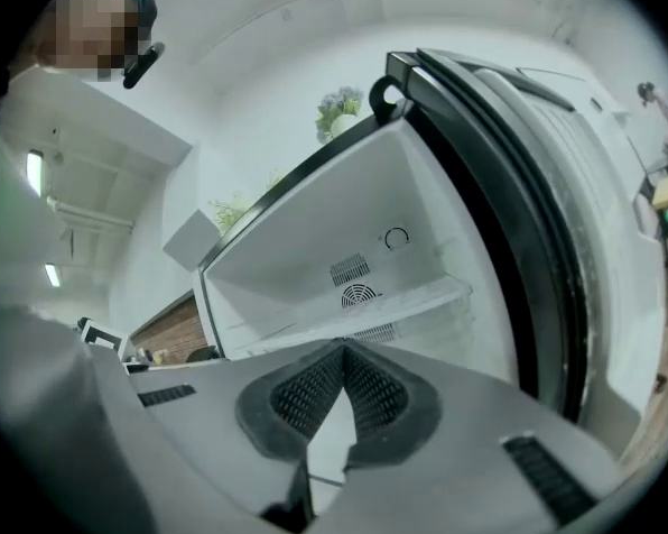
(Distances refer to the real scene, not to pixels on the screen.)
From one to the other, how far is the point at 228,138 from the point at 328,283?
1164 mm

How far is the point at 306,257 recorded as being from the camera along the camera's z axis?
0.336 m

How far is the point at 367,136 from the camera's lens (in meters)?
0.121

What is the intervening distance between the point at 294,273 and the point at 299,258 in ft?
0.279

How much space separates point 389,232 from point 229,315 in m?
0.336

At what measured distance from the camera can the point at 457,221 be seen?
3.86 inches

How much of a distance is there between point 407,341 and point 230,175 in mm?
1061

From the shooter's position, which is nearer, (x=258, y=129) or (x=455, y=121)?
(x=455, y=121)

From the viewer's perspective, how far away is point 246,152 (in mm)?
750

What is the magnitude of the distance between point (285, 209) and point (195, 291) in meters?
0.928

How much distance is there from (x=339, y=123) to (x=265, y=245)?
0.330 meters

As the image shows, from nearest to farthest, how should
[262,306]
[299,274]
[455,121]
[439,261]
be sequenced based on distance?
[455,121]
[439,261]
[262,306]
[299,274]

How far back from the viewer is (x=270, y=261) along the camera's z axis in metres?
0.293

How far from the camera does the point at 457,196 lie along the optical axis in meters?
0.095

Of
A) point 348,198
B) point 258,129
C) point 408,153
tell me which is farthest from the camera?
point 258,129

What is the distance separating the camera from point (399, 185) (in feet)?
0.579

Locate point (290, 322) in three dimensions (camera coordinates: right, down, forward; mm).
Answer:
(-103, 133, 391)

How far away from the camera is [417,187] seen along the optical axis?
0.495 ft

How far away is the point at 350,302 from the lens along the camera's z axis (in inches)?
13.71

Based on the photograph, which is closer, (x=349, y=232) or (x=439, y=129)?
(x=439, y=129)

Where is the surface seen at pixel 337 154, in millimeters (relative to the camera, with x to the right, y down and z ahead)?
(3, -101, 134)

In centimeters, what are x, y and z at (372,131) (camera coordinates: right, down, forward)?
(3.2, -11.5, 11.8)

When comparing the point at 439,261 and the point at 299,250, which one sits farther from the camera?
the point at 299,250
